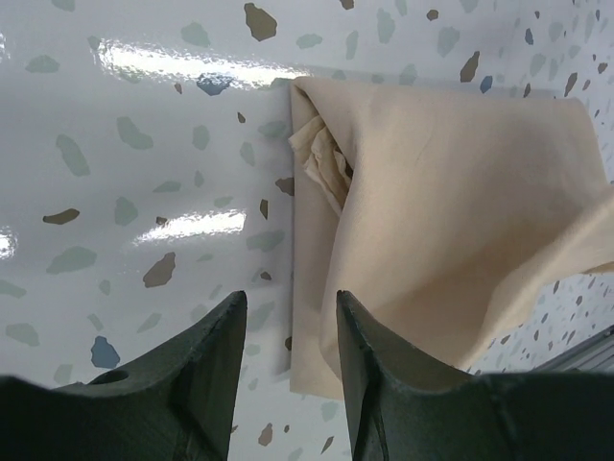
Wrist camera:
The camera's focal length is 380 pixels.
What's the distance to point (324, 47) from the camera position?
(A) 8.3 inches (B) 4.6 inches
A

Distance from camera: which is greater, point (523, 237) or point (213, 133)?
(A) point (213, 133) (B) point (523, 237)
B

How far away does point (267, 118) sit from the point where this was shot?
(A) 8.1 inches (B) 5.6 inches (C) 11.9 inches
A

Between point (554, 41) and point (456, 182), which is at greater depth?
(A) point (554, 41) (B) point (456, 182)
A

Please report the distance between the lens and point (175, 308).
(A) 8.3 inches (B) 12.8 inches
A

